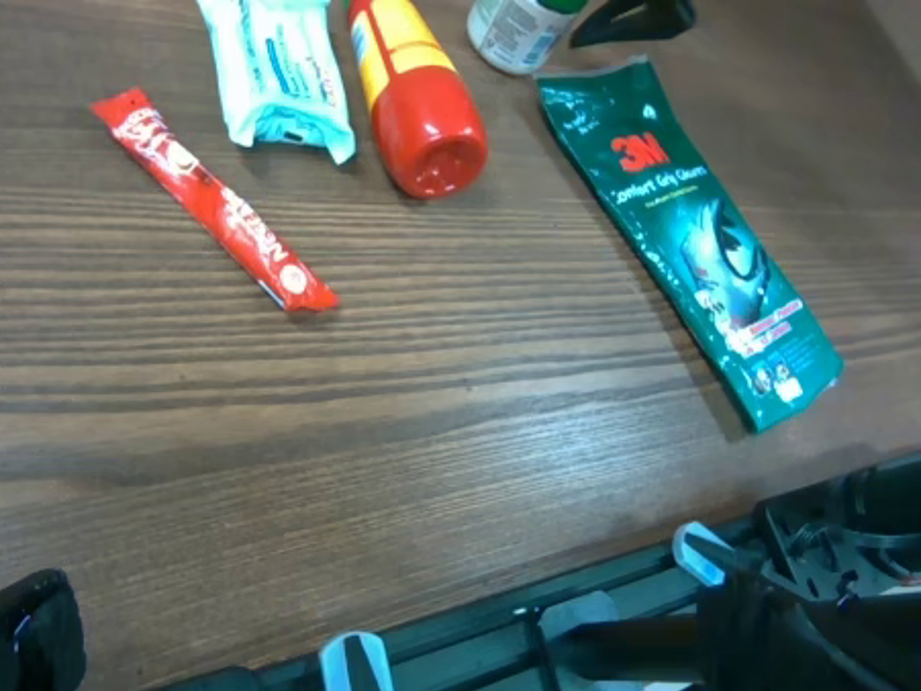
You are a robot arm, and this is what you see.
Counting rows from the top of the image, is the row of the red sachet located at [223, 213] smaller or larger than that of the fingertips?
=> The row number is smaller for the red sachet located at [223, 213].
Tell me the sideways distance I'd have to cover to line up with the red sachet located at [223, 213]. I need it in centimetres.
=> To line the gripper up with the red sachet located at [223, 213], it needs to move 8.8 cm left.
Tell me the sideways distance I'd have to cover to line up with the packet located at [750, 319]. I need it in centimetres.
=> To line the gripper up with the packet located at [750, 319], it needs to move 24.3 cm right.
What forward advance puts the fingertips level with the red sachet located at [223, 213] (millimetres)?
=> Depth-wise, along the approach, the red sachet located at [223, 213] lies in front of the fingers by 259 mm.
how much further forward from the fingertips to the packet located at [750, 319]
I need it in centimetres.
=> Along where the gripper points, the separation between its tips and the packet located at [750, 319] is 35.7 cm.
